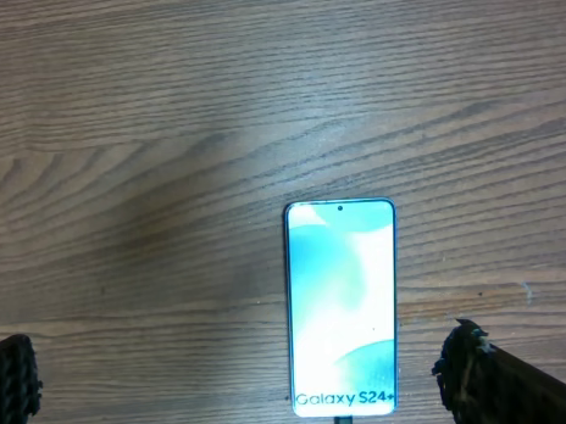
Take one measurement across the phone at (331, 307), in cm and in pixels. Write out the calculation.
Physical size ~ 7.3 cm
Opposite edges: (289, 309), (394, 306)
Size in the image = sqrt((394 - 289)**2 + (309 - 306)**2) = 105 px
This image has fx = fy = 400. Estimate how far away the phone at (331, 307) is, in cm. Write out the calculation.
Depth = focal length * physical size / size in the image = 400 * 7.3 / 105 = 27.8 cm
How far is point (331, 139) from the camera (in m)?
0.274
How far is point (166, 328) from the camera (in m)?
0.293
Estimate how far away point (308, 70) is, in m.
0.270
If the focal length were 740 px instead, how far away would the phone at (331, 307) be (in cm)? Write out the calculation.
Depth = focal length * physical size / size in the image = 740 * 7.3 / 105 = 51.4 cm
